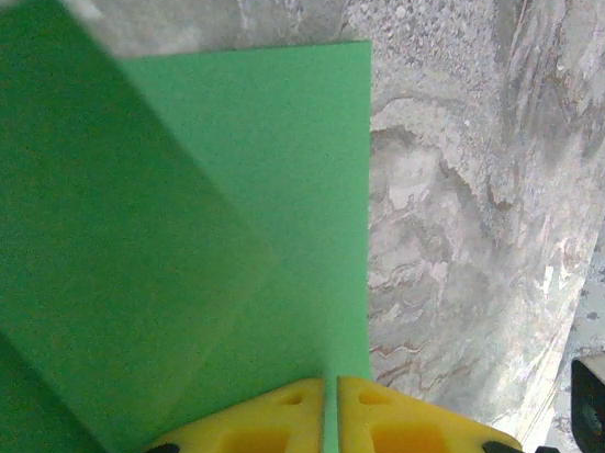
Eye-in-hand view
Does the camera see the surface at (394,14) from a shorter distance than the surface at (366,446)? -> no
Work out how far the surface at (391,452) is from the camera's viewpoint. Measure in centimeters. -> ~6.9 centimeters
What's the straight distance from the surface at (391,452) over to the folded green paper sheet located at (239,194), in centimeters? -> ~4.9 centimeters
So which is further, the surface at (586,316) or the folded green paper sheet located at (239,194)? -> the surface at (586,316)
Camera distance of the surface at (519,185), in centimeters? -> ~18.1 centimeters
